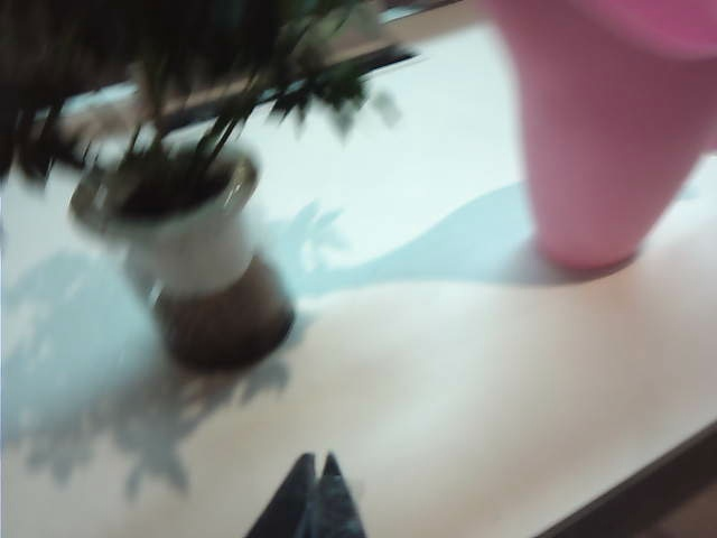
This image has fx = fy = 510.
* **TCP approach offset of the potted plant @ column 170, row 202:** 22 centimetres
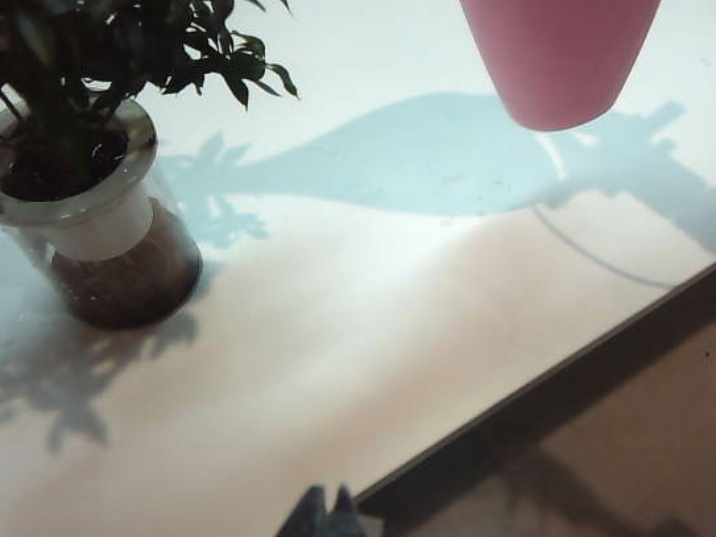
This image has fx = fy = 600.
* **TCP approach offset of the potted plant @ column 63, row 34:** 24 centimetres
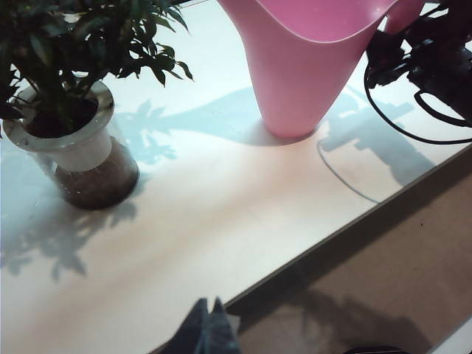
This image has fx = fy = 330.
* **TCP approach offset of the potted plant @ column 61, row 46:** 24 centimetres
